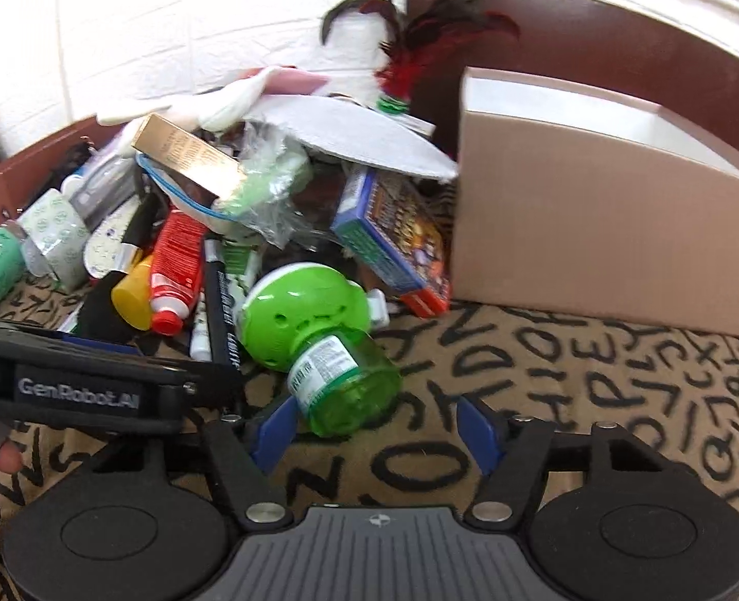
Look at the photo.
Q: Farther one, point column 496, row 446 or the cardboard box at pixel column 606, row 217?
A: The cardboard box at pixel column 606, row 217
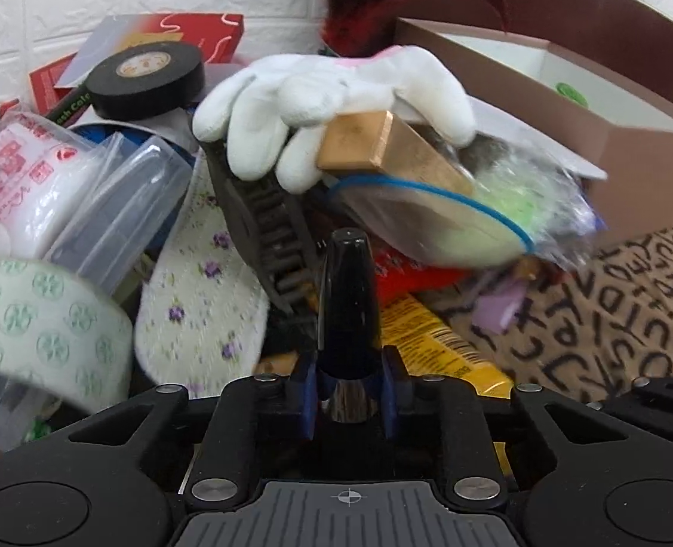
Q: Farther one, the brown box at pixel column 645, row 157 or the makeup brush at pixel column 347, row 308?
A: The brown box
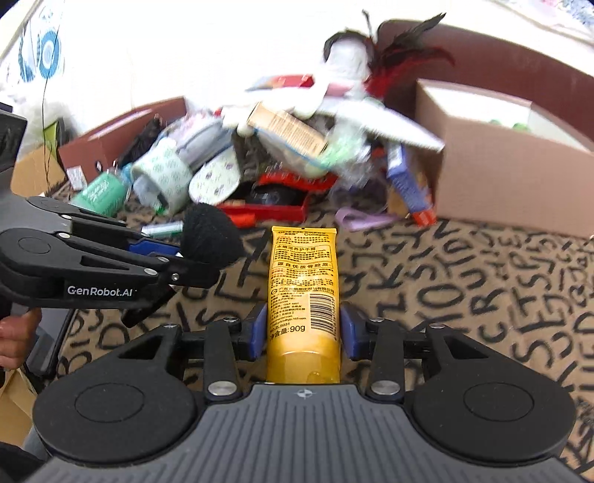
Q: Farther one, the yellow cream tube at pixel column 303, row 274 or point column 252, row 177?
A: Point column 252, row 177
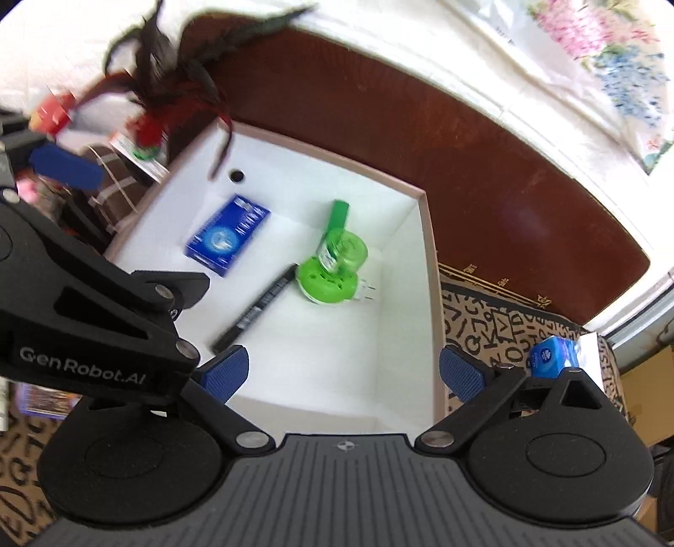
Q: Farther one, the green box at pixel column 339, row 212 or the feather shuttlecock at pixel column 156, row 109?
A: The green box
